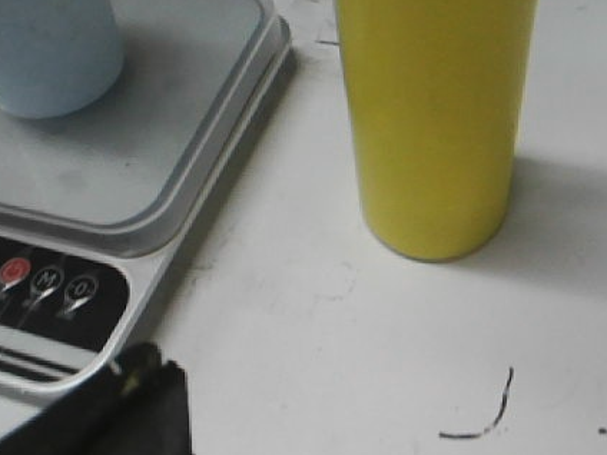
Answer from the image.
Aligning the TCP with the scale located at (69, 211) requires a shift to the left.
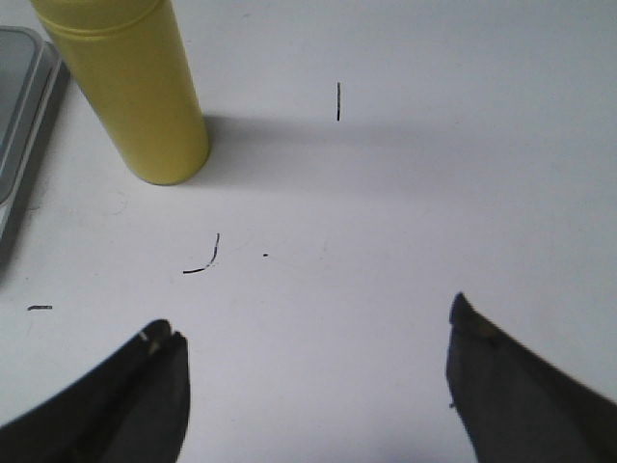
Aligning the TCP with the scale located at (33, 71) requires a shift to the left.
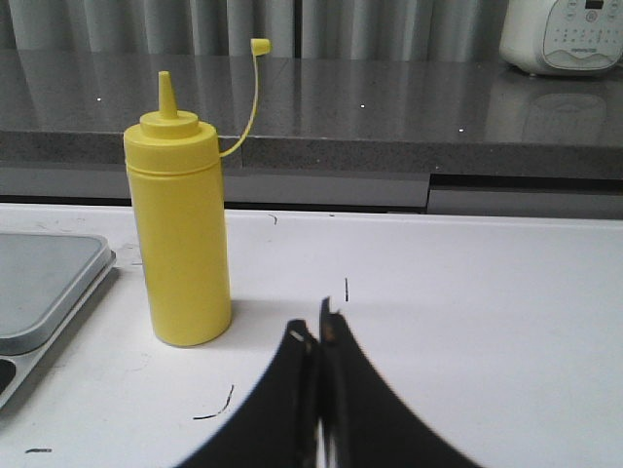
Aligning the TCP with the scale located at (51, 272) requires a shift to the left.
